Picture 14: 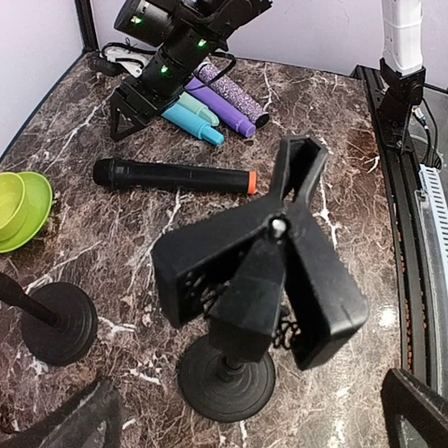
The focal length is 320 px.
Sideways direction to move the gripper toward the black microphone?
left
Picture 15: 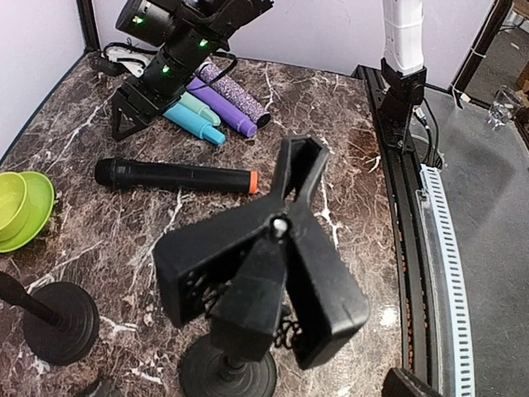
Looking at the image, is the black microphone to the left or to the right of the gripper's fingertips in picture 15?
left
